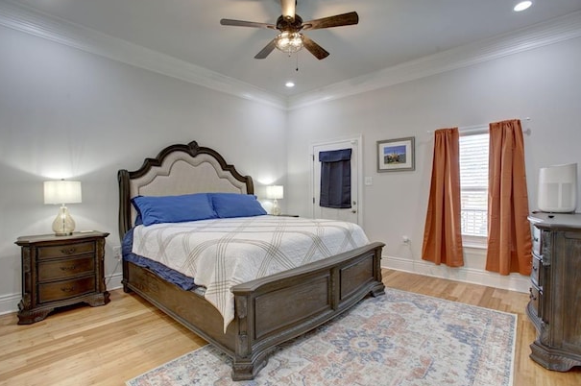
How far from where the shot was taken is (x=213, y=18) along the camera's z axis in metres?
3.01

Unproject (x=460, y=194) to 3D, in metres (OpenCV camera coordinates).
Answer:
(2.15, 0.02, 3.63)

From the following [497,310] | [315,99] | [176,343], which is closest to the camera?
[176,343]

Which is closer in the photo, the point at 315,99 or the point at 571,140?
the point at 571,140

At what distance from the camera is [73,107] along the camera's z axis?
3232 millimetres

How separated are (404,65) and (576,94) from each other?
6.22 ft

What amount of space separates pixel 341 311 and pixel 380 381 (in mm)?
805

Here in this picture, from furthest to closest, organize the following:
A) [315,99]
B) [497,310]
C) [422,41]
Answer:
[315,99], [422,41], [497,310]

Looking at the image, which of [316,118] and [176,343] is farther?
[316,118]

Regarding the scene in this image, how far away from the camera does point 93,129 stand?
336 cm

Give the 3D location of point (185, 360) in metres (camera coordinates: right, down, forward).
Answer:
(-0.71, 1.14, 1.98)

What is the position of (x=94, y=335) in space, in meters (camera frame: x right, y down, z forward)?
(-1.57, 1.15, 2.36)

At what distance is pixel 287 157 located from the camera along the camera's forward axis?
571 centimetres

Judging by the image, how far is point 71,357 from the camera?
6.71 ft

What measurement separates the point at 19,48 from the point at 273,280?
133 inches

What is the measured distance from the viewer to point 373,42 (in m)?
3.45

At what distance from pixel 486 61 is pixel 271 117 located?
3351 mm

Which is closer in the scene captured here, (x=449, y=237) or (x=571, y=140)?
(x=571, y=140)

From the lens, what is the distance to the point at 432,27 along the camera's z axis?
123 inches

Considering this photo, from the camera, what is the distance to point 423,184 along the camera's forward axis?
3.96 m

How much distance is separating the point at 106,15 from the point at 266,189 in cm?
303

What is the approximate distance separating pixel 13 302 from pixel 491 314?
453 centimetres

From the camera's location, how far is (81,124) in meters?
3.28
